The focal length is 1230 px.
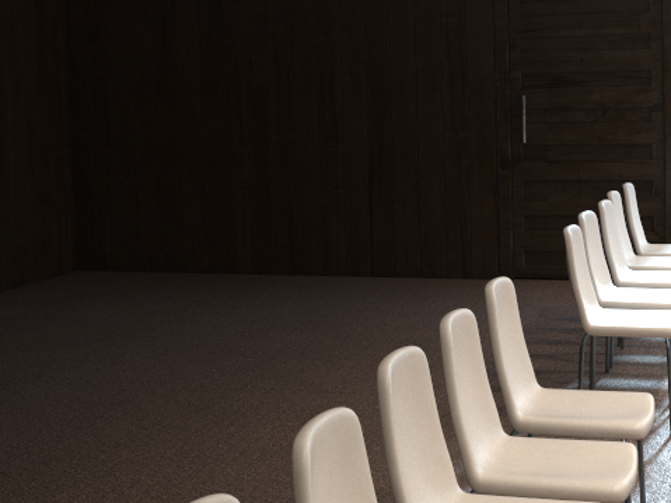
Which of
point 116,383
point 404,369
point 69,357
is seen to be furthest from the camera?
point 69,357

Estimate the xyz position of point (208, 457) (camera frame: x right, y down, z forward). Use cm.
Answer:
(-55, 88, 542)

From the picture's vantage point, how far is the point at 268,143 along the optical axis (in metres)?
10.4

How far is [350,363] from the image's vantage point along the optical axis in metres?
7.10

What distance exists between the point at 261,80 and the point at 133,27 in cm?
129

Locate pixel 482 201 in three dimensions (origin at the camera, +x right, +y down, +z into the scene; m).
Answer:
(1.18, -0.41, 9.80)

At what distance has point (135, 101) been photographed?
35.3 ft

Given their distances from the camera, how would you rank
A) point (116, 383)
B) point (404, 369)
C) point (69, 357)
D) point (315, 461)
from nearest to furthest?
point (315, 461) < point (404, 369) < point (116, 383) < point (69, 357)

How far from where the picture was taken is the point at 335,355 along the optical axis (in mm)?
7330

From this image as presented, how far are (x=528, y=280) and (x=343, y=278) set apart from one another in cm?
154

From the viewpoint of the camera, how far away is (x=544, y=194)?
968cm

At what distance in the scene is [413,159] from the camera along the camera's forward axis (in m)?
9.94

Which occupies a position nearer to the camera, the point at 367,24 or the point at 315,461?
the point at 315,461

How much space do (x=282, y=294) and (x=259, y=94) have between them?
6.12 ft

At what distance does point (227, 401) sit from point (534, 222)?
4.12 m

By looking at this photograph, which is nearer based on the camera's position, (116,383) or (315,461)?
(315,461)

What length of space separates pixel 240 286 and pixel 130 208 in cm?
154

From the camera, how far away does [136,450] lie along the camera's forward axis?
557 centimetres

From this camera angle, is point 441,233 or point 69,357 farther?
point 441,233

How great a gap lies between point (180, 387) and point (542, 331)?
242cm

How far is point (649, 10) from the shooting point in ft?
30.2

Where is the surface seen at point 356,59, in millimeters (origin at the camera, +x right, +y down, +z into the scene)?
(173, -1578, 10000)

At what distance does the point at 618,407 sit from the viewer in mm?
4240
